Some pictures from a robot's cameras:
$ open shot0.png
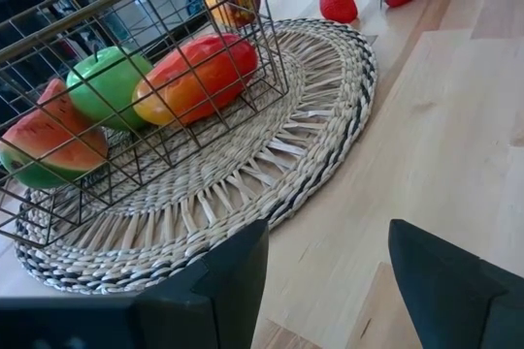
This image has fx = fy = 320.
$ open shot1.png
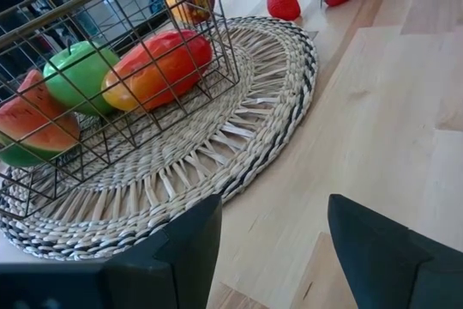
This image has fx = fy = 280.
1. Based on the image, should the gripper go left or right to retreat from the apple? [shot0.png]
right
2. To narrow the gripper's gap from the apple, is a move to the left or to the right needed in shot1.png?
left
